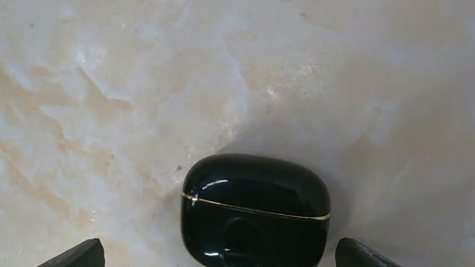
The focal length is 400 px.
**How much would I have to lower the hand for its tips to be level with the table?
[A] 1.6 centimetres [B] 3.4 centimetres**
A

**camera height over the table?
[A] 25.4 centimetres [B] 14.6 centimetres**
B

